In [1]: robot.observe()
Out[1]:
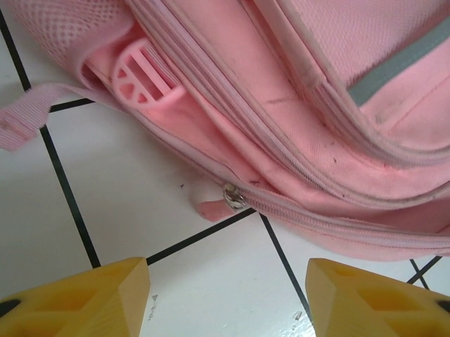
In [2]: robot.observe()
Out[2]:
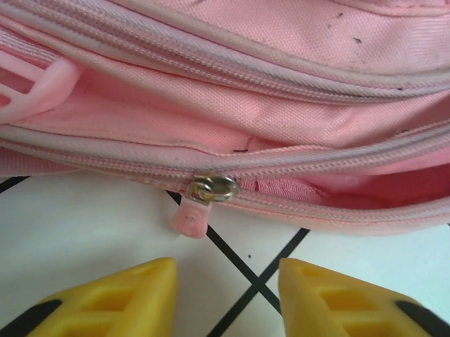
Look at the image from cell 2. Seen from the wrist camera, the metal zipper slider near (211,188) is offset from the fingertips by 5 mm left.
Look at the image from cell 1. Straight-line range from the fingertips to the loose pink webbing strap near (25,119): 135 mm.
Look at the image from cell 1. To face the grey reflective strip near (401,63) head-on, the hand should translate 87 mm right and 59 mm up.
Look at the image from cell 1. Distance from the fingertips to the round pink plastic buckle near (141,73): 96 mm.
